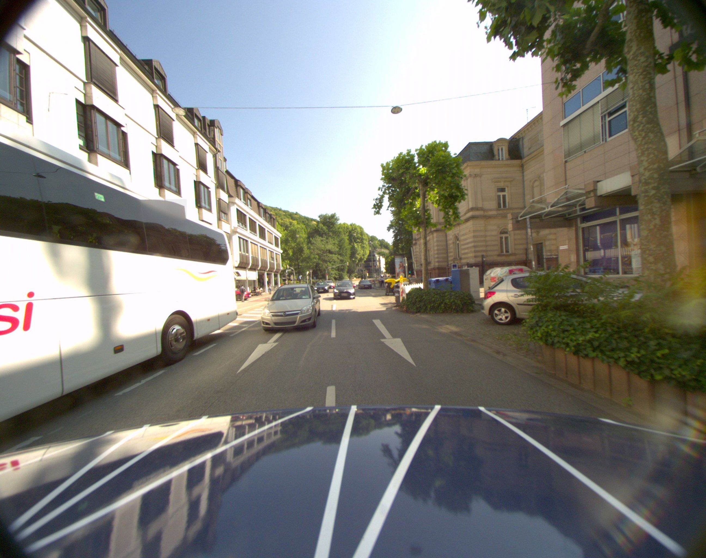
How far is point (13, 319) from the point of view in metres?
2.67

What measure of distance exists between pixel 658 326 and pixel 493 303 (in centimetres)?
439

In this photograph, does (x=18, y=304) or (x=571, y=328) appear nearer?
(x=18, y=304)

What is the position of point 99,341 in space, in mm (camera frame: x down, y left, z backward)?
(866, 3690, -3584)

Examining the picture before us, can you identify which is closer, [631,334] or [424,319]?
[631,334]

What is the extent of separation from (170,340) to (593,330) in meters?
7.69

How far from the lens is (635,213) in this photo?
419 inches

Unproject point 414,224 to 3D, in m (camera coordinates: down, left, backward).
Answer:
(-2.70, -2.83, -11.77)

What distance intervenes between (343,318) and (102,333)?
312 inches

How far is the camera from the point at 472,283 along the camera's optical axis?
1243cm

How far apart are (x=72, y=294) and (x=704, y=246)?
1679 centimetres

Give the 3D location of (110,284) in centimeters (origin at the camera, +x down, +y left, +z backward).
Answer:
(5, 378, -384)

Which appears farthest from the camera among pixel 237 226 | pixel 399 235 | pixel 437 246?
pixel 399 235

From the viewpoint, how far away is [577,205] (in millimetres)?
10599

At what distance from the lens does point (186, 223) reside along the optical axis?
6219 mm

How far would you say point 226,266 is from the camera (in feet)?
26.2

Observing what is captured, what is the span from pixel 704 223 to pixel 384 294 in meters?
18.1

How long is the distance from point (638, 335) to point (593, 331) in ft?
1.55

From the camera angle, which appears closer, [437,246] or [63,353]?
[63,353]

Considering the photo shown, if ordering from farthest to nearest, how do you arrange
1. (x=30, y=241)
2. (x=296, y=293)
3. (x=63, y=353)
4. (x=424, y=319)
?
(x=424, y=319), (x=296, y=293), (x=63, y=353), (x=30, y=241)

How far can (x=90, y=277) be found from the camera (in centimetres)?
354

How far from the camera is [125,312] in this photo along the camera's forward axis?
4.06 meters

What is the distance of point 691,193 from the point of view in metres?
7.23
